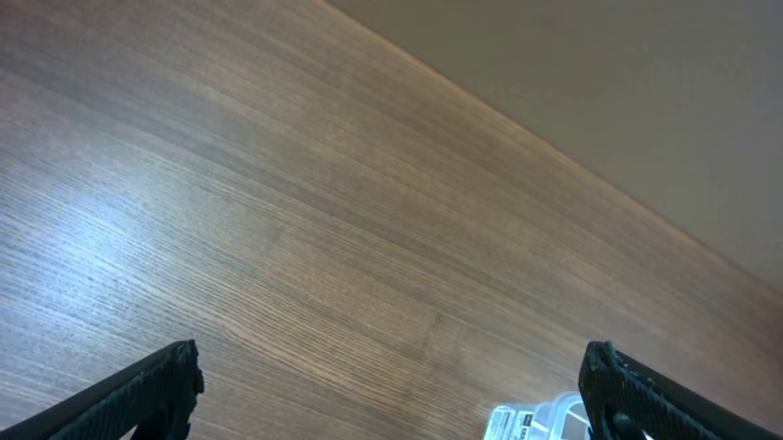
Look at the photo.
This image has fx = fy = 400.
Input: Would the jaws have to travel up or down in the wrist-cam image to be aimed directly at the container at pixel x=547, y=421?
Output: Down.
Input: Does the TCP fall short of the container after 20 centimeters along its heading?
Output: No.
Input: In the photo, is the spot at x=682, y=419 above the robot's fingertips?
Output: No.
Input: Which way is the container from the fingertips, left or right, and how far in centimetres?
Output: Right 11.2 centimeters.
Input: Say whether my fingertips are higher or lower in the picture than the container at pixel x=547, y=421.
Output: Higher.
